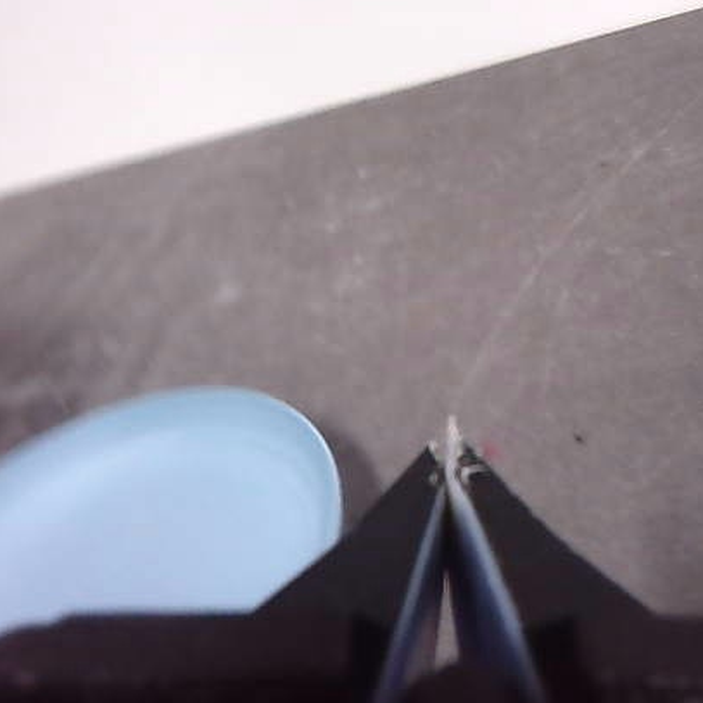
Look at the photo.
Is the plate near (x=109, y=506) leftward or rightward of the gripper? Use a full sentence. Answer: Relative to the gripper, the plate near (x=109, y=506) is on the left.
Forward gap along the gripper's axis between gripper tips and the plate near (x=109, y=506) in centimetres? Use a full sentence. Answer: Only counting the approach direction, the plate near (x=109, y=506) is forward of the fingertip plane by 17 centimeters.
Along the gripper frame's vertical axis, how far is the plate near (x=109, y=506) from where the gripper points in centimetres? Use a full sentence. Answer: Measured in the wrist cam image, the plate near (x=109, y=506)'s vertical distance from the end effector's aim line is 13 centimeters down.
